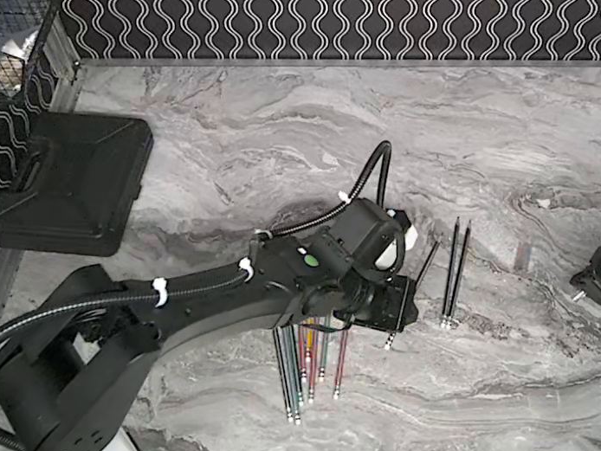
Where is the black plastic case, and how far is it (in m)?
(83, 171), 1.005 m
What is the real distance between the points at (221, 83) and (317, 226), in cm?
57.4
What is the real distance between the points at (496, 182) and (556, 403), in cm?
35.1
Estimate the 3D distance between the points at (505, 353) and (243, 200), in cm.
45.7
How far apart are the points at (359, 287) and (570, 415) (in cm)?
35.4
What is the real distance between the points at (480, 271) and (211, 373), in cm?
41.4
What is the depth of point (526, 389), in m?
0.858
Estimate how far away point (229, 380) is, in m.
0.869
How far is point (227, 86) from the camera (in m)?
1.204
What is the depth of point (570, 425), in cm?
82.9
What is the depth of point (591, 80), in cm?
120.9
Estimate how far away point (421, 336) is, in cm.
90.3
